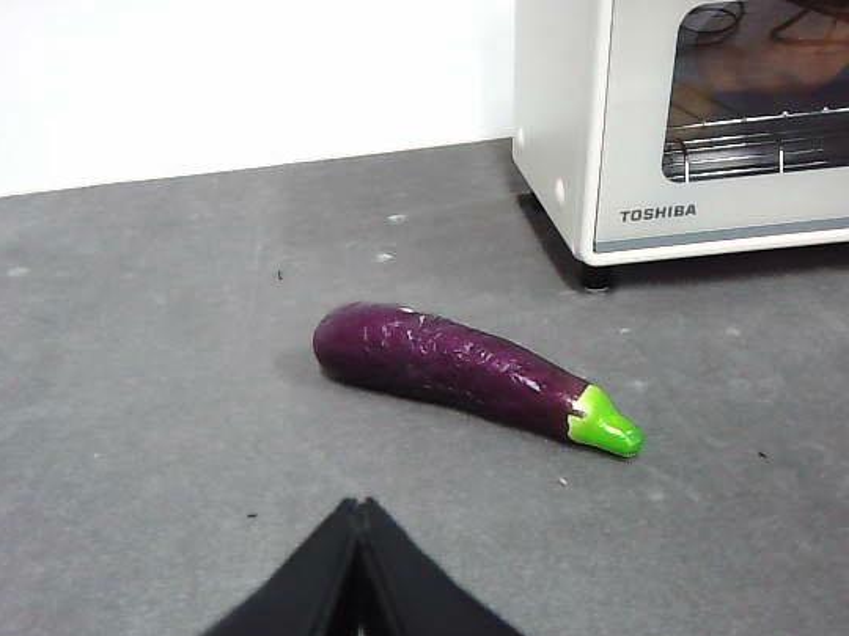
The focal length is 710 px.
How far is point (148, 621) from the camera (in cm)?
26.5
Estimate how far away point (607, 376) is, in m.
0.36
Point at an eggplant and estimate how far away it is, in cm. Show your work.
Location: (393, 349)
Edge pixels: (316, 329), (616, 408)
Size in pixels = √((616 − 316)² + (408 − 329)²) = 310 px
Real size ≈ 15.5 cm
Depth = focal length × real size ÷ size in pixels = 710 × 15.5 ÷ 310 = 35.5 cm
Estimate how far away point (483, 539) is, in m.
0.28
